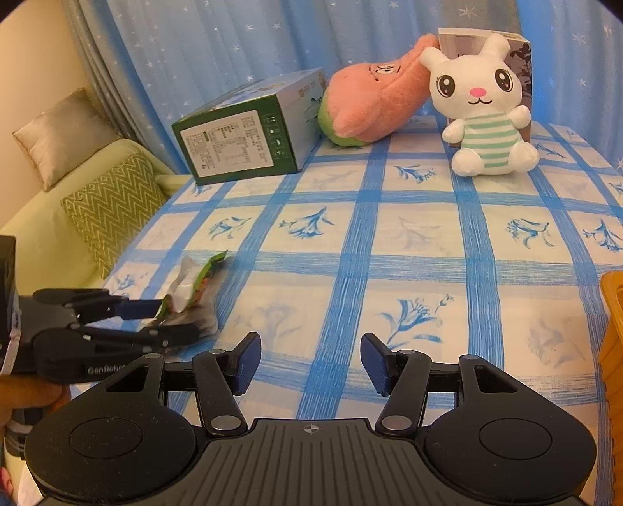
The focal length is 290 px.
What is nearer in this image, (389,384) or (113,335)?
(389,384)

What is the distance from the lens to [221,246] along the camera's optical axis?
33.5 cm

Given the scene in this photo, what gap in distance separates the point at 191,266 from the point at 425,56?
0.39 metres

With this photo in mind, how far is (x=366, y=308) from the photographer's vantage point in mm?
233

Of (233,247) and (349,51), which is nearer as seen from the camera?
(233,247)

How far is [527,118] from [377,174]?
0.708 feet

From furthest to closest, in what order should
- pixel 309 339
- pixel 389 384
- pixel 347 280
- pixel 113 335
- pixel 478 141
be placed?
1. pixel 478 141
2. pixel 347 280
3. pixel 309 339
4. pixel 113 335
5. pixel 389 384

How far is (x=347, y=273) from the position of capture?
0.859ft

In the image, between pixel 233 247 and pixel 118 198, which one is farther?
pixel 118 198

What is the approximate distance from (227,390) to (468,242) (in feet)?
0.83

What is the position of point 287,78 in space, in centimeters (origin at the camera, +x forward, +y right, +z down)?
(46.3, -4.2, -35.9)

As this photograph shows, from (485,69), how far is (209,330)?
0.40 meters

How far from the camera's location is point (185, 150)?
0.43m

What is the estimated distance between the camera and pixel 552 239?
21.7cm

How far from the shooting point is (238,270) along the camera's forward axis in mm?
302

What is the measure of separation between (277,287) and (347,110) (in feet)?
0.86

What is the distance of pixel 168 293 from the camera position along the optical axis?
23.0cm

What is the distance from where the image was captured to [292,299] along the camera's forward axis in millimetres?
258

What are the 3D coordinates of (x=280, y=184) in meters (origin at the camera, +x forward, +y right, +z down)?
(0.405, -0.041, -0.121)

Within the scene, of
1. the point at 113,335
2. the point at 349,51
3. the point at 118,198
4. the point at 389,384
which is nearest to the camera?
the point at 389,384

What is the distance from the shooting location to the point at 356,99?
14.10 inches

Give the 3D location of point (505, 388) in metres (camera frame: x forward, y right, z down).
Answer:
(0.065, 0.056, 0.034)

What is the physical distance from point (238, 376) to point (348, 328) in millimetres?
140
